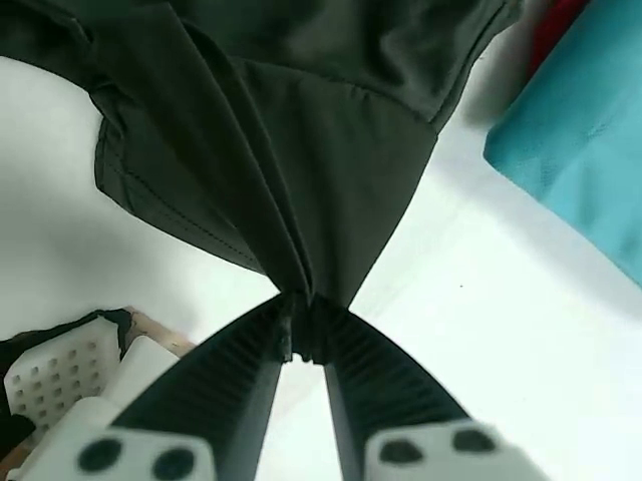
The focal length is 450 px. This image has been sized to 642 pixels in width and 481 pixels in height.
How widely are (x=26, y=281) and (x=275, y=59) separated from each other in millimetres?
158

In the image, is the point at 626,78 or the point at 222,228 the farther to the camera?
the point at 222,228

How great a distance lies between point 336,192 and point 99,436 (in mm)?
144

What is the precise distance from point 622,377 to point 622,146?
15.5 centimetres

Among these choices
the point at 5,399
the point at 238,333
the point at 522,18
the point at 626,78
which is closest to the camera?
the point at 238,333

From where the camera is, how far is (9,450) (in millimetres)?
225

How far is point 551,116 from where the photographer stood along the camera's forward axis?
0.165 meters

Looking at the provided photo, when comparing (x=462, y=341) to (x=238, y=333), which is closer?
(x=238, y=333)

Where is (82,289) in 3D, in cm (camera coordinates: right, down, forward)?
(-12.0, 2.3, 21.9)

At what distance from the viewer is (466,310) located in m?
0.233

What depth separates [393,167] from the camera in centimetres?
19.8

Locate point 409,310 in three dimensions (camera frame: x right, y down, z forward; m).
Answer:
(0.040, 0.036, 0.232)

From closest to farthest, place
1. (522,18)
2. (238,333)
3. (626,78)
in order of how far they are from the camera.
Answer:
(238,333) < (626,78) < (522,18)

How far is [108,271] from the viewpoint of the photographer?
0.217 meters

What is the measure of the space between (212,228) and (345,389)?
130 mm

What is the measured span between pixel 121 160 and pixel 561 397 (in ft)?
0.850

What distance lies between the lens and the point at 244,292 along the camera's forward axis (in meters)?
0.224

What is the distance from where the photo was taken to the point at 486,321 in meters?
0.236

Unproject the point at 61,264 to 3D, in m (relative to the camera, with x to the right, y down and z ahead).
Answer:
(-0.127, 0.011, 0.215)

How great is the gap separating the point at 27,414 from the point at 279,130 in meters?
0.192

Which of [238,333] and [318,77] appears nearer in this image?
[238,333]

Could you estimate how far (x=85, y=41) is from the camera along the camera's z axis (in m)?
0.174

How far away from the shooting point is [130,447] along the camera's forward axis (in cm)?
7.1
